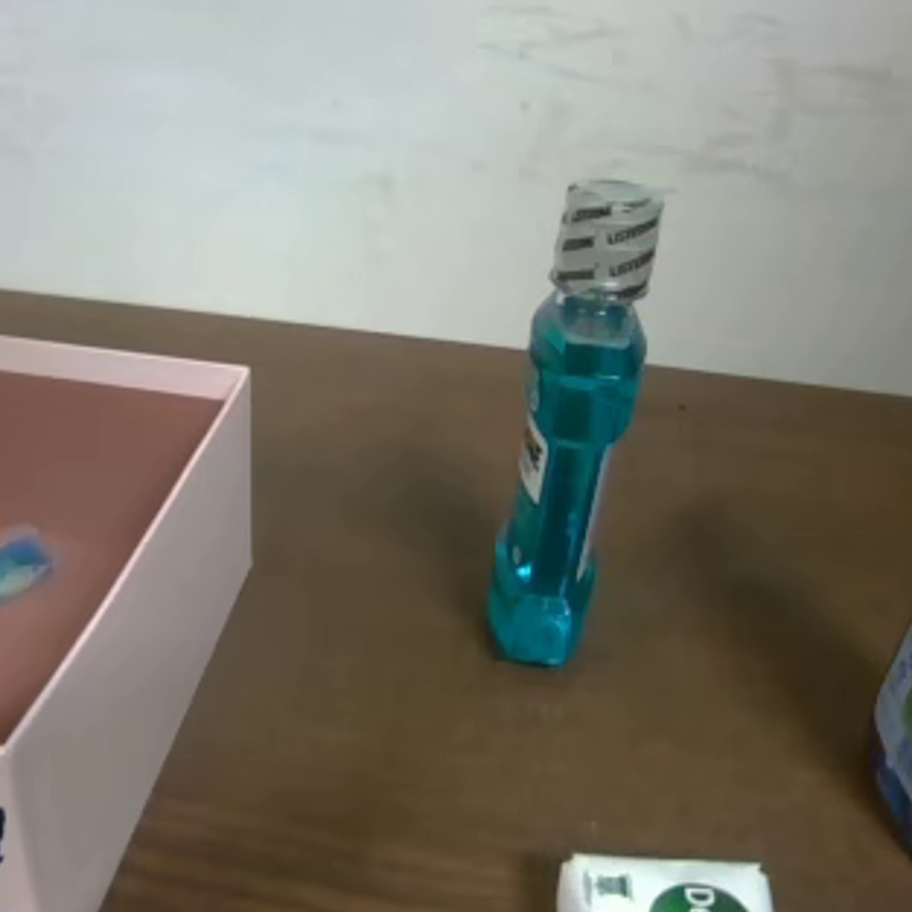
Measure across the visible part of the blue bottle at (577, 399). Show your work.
True size ≈ 17.7 cm
Edge pixels: (534, 664), (614, 181)
Size in the image = sqrt((614 - 534)^2 + (664 - 181)^2) = 490 px
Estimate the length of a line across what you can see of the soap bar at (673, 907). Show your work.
True size ≈ 5.4 cm
Edge pixels: (557, 907), (770, 907)
Size in the image = 770 - 557 = 213 px
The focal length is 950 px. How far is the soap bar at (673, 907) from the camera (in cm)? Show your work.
Depth = focal length * true size / size in the image = 950 * 5.4 / 213 = 24.1 cm
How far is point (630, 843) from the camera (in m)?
0.294
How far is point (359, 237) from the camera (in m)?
0.605
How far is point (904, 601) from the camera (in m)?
0.420
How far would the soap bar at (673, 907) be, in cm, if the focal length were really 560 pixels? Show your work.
Depth = focal length * true size / size in the image = 560 * 5.4 / 213 = 14.2 cm
